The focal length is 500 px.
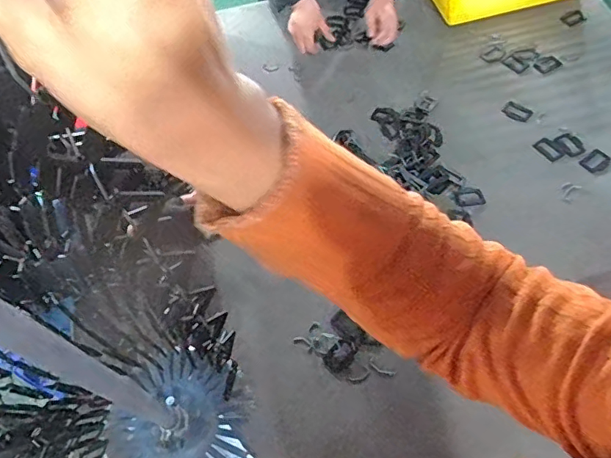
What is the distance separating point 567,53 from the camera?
3.581ft

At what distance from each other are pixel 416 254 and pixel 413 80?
87.7 centimetres

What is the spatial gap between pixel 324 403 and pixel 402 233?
1.863 ft

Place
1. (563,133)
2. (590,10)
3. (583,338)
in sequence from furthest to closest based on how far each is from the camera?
1. (590,10)
2. (563,133)
3. (583,338)

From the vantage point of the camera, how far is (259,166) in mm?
181

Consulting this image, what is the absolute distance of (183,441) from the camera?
0.665 m

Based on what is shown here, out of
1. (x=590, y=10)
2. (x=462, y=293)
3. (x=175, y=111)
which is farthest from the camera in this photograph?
(x=590, y=10)

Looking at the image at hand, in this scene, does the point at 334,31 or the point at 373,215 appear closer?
the point at 373,215

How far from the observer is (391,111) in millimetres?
1021

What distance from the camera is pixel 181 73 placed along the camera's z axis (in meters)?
0.146

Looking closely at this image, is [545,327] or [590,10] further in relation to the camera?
[590,10]

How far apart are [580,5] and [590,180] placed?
1.624 ft

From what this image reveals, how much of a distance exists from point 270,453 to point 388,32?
0.873 metres

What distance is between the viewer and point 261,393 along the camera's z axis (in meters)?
0.749

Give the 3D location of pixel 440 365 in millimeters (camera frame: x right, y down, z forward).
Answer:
(80, 81, 301)

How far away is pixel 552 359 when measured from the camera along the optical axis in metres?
0.246

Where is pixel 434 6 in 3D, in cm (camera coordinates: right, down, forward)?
(30.6, -53.1, 120.7)

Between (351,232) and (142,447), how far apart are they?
0.587m

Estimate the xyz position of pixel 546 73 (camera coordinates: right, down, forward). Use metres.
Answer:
(0.508, -0.329, 1.079)

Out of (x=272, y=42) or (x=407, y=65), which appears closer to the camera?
(x=407, y=65)

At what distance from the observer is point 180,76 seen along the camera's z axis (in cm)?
14.7

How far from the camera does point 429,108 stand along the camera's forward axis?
1022 mm

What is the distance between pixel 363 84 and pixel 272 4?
372 millimetres
